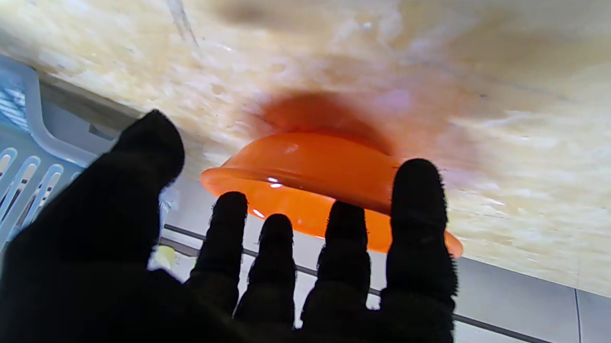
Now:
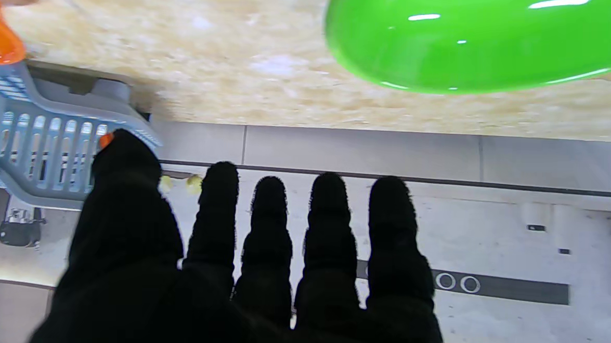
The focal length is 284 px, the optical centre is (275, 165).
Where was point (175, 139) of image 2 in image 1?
[194, 203]
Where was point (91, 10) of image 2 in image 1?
[203, 30]
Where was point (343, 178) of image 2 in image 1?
hidden
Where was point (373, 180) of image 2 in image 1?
hidden
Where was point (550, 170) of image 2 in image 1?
out of view
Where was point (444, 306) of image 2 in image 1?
out of view
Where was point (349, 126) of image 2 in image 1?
hidden
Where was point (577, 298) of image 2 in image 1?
out of view
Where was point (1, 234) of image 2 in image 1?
out of view
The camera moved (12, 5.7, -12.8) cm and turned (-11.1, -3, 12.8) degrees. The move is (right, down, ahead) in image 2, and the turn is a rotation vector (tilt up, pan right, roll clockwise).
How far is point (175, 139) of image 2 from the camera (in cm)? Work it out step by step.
Match in image 1: (194, 203)
Lens distortion: small
Corrected for the turn = (194, 203) rotated by (11.1, 3, -12.8) degrees = (215, 163)
Parallax in x = 215 - 175 = 40 px
Pixels from centre = 215 - 275 = -60 px
Depth = (focal length · move right - pixels from centre · move ahead) / parallax = (284 · 12 - (-60) · (-12.8)) / 40 = (3408 - 768) / 40 = 2640 / 40 = 66.0 cm
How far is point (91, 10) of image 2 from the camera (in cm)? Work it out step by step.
Match in image 1: (203, 30)
Lens distortion: small
Corrected for the turn = (203, 30) rotated by (11.1, 3, -12.8) degrees = (174, -21)
Parallax in x = 174 - 91 = 83 px
Pixels from centre = 174 - 275 = -101 px
Depth = (focal length · move right - pixels from centre · move ahead) / parallax = (284 · 12 - (-101) · (-12.8)) / 83 = (3408 - 1292.8) / 83 = 2115.2 / 83 = 25.5 cm
